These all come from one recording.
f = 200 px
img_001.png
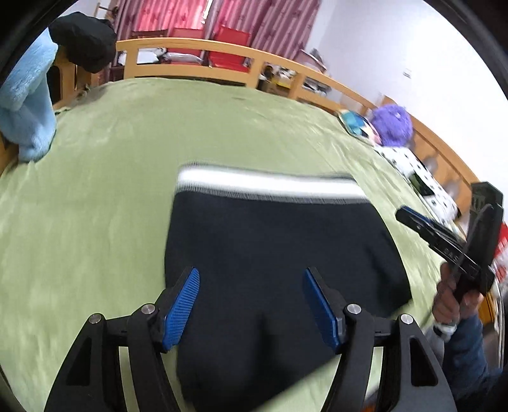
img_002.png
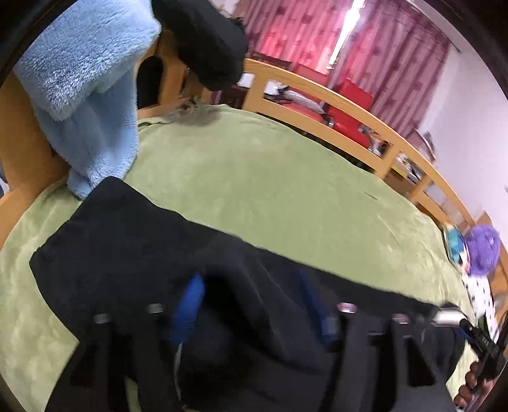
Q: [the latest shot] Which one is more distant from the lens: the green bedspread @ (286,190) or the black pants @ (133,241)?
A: green bedspread
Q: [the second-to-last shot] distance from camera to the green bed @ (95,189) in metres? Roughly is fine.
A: 0.26
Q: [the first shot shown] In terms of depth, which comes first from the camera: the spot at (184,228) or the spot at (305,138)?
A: spot at (184,228)
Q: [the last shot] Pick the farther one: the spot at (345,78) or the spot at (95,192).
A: spot at (345,78)
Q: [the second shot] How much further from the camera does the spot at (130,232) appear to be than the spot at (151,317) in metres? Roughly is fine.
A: 0.16
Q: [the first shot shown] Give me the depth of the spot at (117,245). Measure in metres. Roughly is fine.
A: 0.22
